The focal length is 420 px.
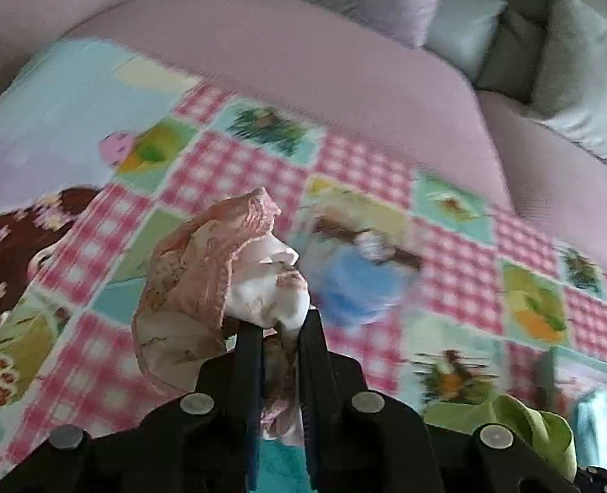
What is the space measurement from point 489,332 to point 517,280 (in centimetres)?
10.7

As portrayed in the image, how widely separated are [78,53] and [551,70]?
39.59 inches

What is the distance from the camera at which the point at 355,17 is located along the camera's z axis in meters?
0.814

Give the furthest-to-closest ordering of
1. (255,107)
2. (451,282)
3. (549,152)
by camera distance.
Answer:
(549,152) → (255,107) → (451,282)

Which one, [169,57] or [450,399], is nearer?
[450,399]

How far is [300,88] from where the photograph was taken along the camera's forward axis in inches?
22.47

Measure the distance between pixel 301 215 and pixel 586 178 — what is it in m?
0.732

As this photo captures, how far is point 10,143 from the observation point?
0.322 m

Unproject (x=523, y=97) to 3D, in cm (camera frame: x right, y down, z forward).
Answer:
(58.7, -37.9, 94.8)

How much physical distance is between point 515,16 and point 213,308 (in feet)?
3.864

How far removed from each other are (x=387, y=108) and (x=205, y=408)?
2.023ft

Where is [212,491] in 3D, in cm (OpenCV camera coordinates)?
(-1.6, 4.7, 6.8)

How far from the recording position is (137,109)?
1.353ft

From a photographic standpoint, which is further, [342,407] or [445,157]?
[445,157]

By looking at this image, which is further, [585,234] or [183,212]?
[585,234]

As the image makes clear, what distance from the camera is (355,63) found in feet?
2.249

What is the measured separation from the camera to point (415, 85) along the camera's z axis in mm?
722

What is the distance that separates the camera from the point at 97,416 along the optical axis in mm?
229

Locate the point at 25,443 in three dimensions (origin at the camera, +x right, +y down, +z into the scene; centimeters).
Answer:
(-16.8, 12.7, 19.8)

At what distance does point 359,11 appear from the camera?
2.638 ft

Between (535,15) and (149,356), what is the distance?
1.216 meters

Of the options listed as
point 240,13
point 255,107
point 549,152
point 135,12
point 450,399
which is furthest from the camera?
point 549,152

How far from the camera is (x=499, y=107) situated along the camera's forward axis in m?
0.906
